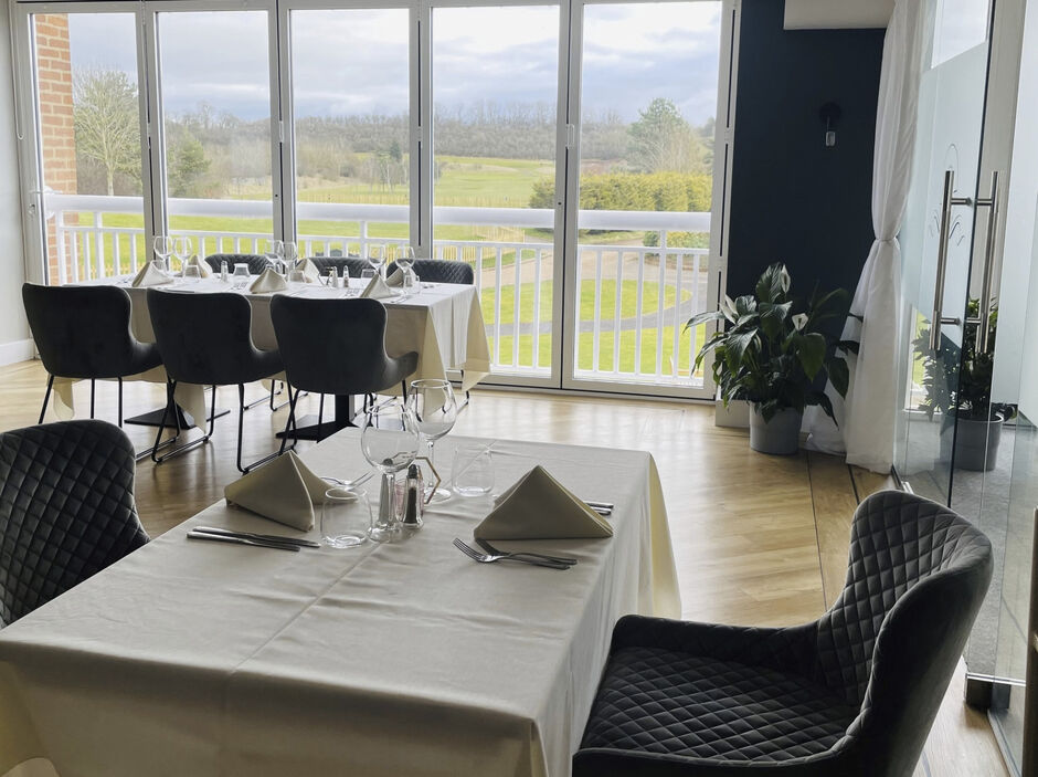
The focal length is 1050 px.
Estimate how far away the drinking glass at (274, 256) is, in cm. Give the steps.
Edges: (276, 240), (281, 274)
True size ~ 17.9 cm
Apparent size = sqrt((281 - 276)**2 + (274 - 240)**2) = 34 px
Depth = focal length * true size / apparent size = 1050 * 17.9 / 34 = 552.8 cm
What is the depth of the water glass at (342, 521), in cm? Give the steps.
Edges: (345, 487), (345, 548)
True size ~ 10.9 cm
Apparent size = 548 - 487 = 61 px
Depth = focal length * true size / apparent size = 1050 * 10.9 / 61 = 187.6 cm
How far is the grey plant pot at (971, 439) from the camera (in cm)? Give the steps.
Edges: (939, 443), (1000, 443)
True size ~ 16.2 cm
Apparent size = 1000 - 939 = 61 px
Depth = focal length * true size / apparent size = 1050 * 16.2 / 61 = 278.9 cm
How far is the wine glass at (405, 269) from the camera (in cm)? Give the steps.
Edges: (404, 246), (407, 287)
True size ~ 20.5 cm
Apparent size = sqrt((407 - 404)**2 + (287 - 246)**2) = 41 px
Depth = focal length * true size / apparent size = 1050 * 20.5 / 41 = 525.0 cm
